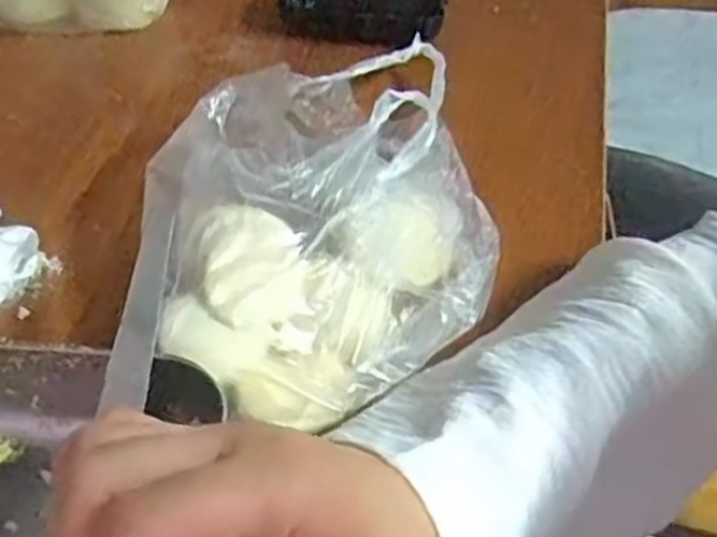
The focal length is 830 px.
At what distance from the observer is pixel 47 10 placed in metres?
0.557

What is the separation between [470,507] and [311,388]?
10.2 centimetres

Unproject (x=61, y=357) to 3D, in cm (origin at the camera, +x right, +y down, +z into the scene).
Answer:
(-12.1, 3.6, 33.1)

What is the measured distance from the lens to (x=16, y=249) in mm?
412

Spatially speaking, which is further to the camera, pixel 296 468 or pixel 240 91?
pixel 240 91

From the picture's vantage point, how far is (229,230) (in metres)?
0.375

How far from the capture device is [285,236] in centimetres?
37.7

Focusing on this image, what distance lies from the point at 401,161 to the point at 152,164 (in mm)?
125

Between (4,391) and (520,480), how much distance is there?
0.706ft

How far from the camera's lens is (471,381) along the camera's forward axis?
1.050ft

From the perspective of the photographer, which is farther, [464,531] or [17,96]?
[17,96]

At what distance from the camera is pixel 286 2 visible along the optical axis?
1.917 ft

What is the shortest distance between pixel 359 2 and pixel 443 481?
1.330 ft

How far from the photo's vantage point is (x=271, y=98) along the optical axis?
46.1 centimetres

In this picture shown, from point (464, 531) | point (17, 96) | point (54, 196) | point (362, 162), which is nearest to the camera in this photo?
point (464, 531)

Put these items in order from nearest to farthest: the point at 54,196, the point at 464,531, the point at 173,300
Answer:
the point at 464,531 < the point at 173,300 < the point at 54,196

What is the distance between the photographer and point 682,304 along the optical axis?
1.129ft

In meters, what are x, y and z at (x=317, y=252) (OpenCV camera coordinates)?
(-0.019, -0.007, 0.373)

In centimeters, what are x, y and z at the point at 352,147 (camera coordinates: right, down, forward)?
(-0.3, -6.3, 42.9)

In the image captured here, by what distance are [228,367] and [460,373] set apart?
0.315 ft

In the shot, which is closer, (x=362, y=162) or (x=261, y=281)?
(x=261, y=281)

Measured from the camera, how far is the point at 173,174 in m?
0.409

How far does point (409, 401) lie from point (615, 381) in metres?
0.078
